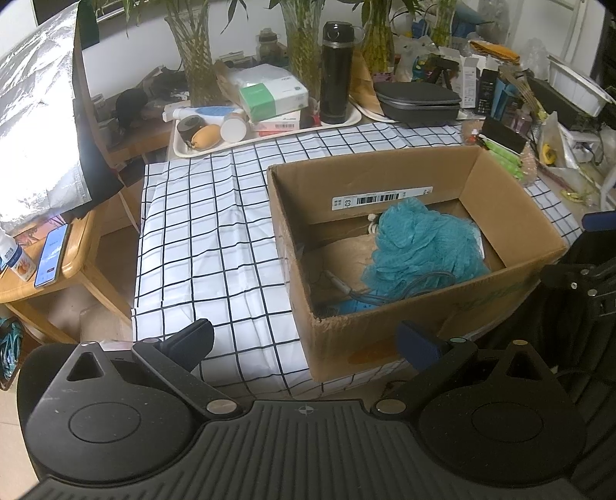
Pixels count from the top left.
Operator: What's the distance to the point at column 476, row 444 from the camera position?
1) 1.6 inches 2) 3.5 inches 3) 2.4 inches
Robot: 1
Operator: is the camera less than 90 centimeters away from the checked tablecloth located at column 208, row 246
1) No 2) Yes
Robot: 2
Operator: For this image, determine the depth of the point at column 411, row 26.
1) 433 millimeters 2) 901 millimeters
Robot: 2
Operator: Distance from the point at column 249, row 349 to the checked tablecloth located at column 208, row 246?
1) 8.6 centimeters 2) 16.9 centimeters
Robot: 2
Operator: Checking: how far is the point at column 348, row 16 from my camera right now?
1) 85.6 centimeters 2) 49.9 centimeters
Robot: 1
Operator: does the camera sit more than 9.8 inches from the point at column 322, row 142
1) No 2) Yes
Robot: 2
